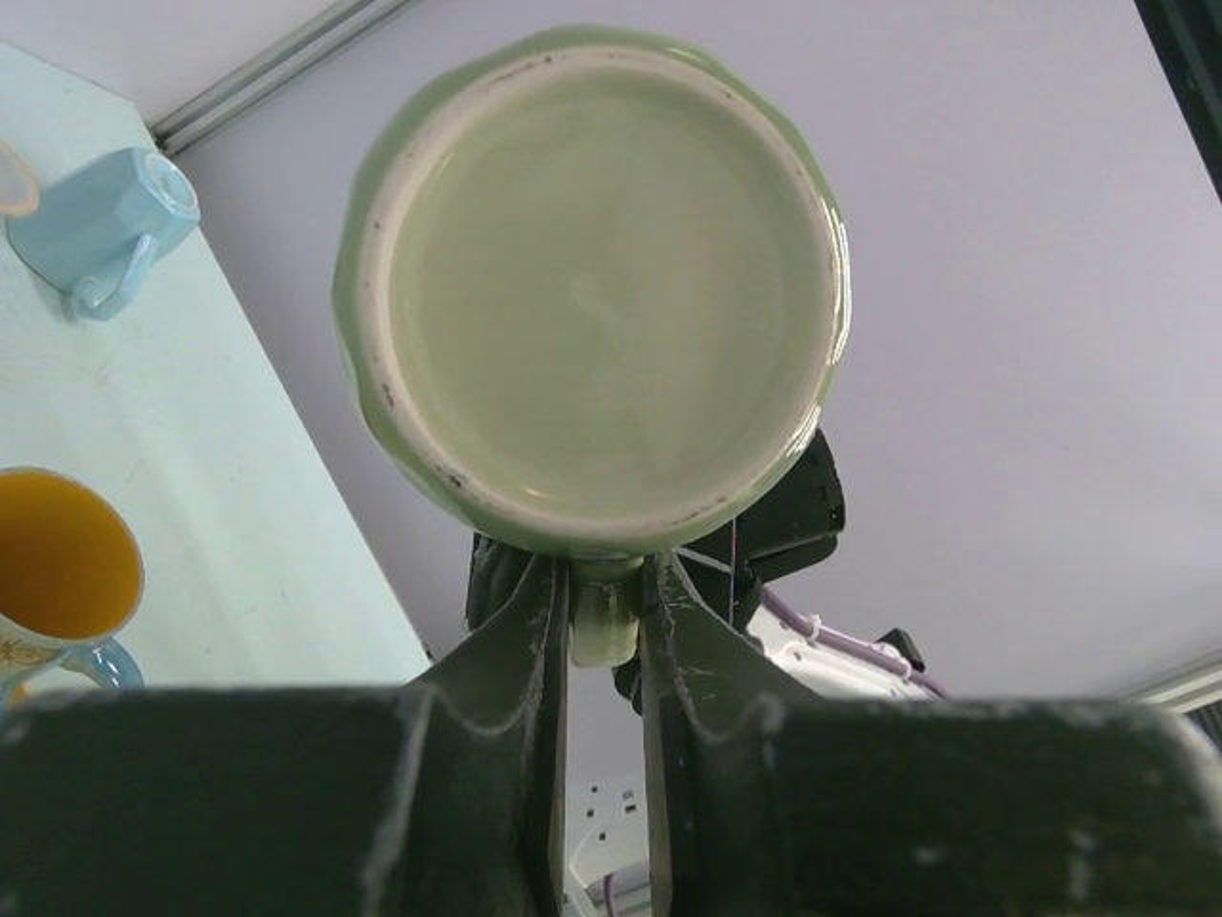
Check whether the width of the green mug is under 3.6 cm. Yes or no?
no
Give me the range from the camera to the green mug. Answer in centimeters. Answer in a sentence.
The camera sees the green mug at a depth of 10.7 cm.
